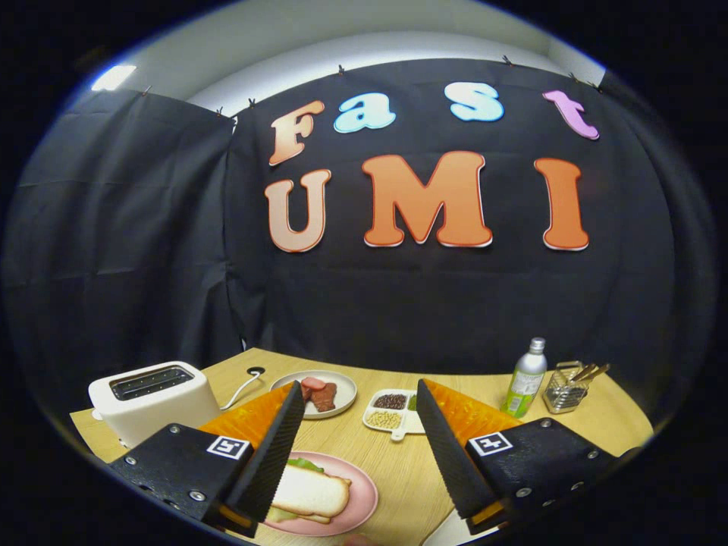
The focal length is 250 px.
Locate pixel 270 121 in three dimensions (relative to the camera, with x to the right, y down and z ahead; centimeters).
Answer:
(-47.4, -89.8, 98.6)

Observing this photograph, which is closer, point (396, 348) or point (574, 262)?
point (574, 262)

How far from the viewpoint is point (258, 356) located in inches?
28.27

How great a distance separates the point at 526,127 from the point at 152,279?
1.521 meters

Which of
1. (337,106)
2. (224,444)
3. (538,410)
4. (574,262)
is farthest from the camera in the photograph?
(337,106)

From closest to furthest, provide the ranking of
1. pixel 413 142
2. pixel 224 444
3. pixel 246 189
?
pixel 224 444 < pixel 413 142 < pixel 246 189

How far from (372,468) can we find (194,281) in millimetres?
1086

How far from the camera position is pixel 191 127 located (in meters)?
0.872

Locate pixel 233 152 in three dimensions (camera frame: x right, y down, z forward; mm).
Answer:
(-720, -781, 1101)

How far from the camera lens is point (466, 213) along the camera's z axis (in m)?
0.636

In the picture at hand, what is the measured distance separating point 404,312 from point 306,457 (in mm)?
548

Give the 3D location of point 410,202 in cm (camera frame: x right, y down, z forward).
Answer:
(13.8, -24.3, 70.7)

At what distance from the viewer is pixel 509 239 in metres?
0.593

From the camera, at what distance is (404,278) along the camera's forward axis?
28.88 inches

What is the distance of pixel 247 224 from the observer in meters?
1.043

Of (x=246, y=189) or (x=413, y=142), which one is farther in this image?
(x=246, y=189)

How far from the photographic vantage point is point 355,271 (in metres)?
0.809

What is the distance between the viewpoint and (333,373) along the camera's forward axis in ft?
1.915

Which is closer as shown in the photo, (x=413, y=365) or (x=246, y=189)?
(x=413, y=365)

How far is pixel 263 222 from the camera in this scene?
100.2 cm

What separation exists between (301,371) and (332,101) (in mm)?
1173

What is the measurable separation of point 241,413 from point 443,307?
65.9cm

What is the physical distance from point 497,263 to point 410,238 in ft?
0.870
